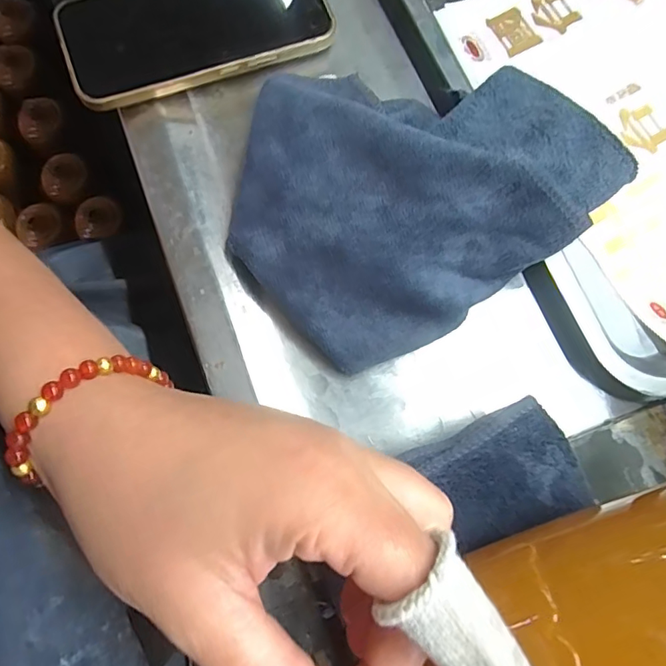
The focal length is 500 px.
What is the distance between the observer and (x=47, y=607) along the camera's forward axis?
162 mm

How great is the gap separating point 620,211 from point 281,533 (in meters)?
0.288

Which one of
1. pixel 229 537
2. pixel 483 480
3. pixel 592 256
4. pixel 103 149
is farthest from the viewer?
pixel 103 149

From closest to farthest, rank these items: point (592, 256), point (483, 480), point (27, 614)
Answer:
1. point (27, 614)
2. point (483, 480)
3. point (592, 256)

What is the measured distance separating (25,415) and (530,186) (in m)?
0.228

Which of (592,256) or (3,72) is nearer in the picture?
(592,256)

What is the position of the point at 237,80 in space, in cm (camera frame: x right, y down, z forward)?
(-6.0, -15.9, 31.6)

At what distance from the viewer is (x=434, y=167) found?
0.235m

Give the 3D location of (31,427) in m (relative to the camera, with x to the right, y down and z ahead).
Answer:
(-0.091, 0.028, 0.151)

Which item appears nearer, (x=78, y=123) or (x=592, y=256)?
(x=592, y=256)

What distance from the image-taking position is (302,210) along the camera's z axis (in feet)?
0.860

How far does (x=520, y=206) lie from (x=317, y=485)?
184 mm

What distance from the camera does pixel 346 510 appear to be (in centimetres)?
12.5

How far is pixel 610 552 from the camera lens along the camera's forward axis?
0.171 metres

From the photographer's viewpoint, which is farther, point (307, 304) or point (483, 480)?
point (307, 304)

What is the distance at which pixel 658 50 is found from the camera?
0.329m

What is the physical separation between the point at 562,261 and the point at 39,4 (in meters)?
0.950

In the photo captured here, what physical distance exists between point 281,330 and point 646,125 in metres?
0.264

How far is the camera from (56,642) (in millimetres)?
161

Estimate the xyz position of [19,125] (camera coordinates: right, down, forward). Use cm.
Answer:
(-50.0, -33.0, 80.0)

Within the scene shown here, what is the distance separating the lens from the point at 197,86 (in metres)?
0.305

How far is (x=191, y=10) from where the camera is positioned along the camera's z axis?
0.311 m

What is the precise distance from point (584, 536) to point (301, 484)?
114 millimetres
